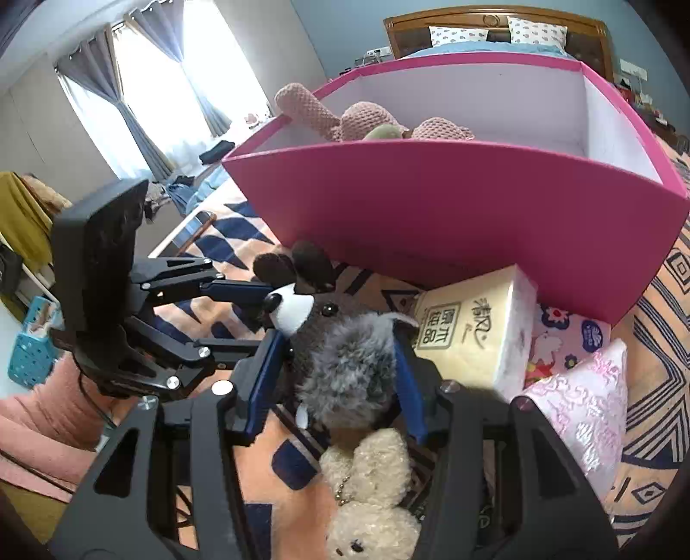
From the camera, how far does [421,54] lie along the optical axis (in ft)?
3.916

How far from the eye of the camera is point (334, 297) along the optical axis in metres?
0.117

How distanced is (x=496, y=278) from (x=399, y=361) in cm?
5.3

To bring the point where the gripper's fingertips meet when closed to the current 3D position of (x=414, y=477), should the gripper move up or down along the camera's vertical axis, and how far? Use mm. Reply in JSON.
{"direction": "down", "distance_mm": 69}

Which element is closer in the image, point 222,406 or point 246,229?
point 222,406

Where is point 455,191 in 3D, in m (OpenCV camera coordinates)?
(0.049, -0.032, 0.097)

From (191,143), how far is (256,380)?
101.67 inches

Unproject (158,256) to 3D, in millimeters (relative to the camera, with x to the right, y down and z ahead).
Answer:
(-297, -24, 379)

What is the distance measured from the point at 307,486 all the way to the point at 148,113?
259.9 centimetres

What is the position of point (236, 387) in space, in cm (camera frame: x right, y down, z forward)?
(-3.2, 3.8, 7.6)

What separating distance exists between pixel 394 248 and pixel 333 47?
110.49 inches

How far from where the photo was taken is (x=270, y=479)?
0.394ft

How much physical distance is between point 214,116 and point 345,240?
2.490 metres

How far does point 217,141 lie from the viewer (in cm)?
208.3

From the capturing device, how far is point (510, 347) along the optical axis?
7.6 centimetres

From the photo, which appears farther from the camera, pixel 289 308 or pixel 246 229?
pixel 246 229

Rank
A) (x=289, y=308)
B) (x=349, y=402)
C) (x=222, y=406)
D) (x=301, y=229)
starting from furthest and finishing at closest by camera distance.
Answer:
(x=301, y=229) > (x=289, y=308) > (x=349, y=402) > (x=222, y=406)

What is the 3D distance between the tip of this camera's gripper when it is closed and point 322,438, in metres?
0.062

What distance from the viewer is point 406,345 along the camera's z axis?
97 millimetres

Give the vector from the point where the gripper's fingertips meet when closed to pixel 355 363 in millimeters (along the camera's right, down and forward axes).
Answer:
(7, -2, -37)

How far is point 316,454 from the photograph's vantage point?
0.126 metres

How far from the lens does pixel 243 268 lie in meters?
0.262

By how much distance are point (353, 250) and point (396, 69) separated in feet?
0.827

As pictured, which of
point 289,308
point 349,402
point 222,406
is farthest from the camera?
point 289,308

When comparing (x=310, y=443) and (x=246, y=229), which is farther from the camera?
(x=246, y=229)

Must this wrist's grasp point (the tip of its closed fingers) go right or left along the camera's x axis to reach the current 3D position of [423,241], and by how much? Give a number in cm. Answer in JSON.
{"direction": "right", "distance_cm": 4.6}

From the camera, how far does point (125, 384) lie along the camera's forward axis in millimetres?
99
